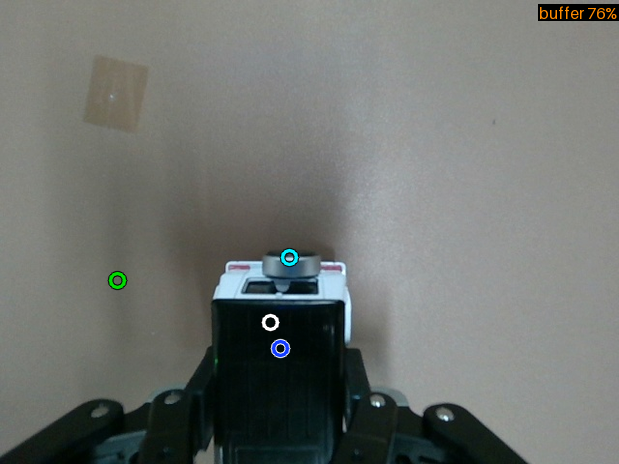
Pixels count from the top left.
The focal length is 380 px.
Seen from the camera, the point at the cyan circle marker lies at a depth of 13.6cm.
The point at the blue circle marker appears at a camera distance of 12.5cm.
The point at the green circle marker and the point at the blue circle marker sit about 8.9cm from each other.
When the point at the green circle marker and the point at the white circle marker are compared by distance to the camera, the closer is the point at the white circle marker.
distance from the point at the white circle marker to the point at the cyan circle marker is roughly 2.4cm
